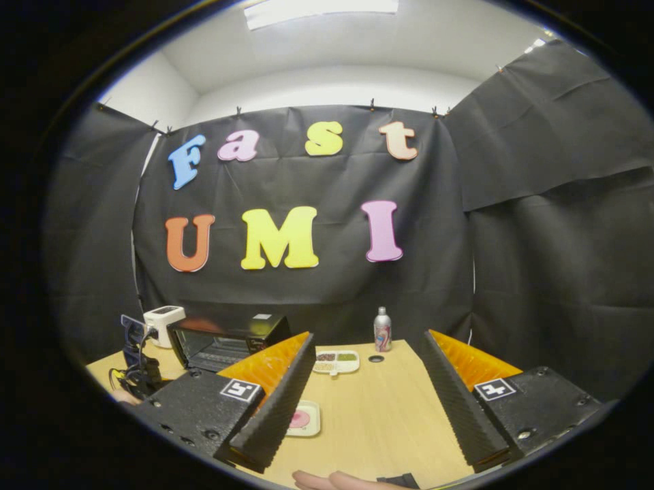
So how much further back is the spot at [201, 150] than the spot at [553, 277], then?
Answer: 563 millimeters
